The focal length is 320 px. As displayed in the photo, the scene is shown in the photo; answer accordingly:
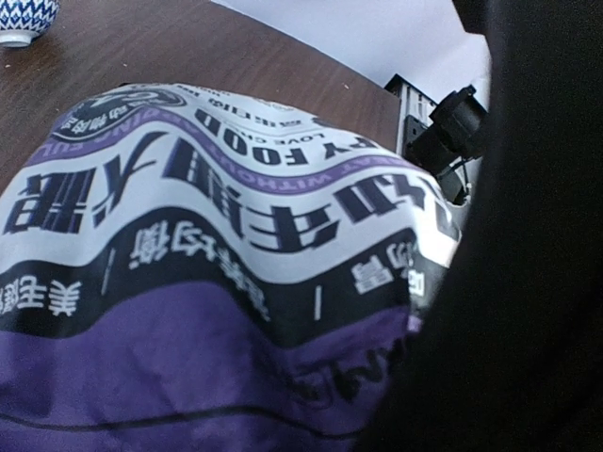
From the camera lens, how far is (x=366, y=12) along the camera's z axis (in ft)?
1.470

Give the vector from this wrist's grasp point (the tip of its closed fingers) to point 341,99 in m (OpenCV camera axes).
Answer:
(0.048, -0.263, 0.363)

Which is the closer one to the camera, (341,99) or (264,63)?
(264,63)

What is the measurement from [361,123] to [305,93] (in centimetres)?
9.4

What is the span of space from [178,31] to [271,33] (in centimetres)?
16.2

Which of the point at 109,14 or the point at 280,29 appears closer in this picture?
the point at 109,14

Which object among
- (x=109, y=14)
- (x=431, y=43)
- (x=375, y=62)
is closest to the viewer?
(x=109, y=14)

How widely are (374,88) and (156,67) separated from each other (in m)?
0.360

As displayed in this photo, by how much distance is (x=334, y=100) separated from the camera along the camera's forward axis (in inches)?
17.61

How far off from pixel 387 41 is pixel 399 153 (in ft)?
0.752

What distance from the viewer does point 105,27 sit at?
1.068ft

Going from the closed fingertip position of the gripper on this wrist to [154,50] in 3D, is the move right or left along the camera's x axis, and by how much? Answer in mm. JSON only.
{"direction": "left", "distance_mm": 212}

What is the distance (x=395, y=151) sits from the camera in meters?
0.458

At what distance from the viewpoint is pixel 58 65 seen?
273 mm

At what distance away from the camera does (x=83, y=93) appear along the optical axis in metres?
0.276

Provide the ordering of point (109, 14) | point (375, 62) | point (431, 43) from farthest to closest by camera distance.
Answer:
1. point (375, 62)
2. point (431, 43)
3. point (109, 14)

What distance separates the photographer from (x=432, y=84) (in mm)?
567

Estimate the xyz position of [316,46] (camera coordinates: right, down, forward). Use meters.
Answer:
(0.012, -0.348, 0.514)

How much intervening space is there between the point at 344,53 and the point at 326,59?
0.191 feet

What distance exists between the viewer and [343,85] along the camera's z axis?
0.476 m

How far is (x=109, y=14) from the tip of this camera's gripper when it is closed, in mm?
556

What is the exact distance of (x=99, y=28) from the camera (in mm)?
320

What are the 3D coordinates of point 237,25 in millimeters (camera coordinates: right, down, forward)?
(-119, -347, 437)

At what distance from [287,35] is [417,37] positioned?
23.5cm

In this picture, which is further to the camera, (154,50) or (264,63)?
(264,63)

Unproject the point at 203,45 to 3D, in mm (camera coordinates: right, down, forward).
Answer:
(-153, -273, 383)
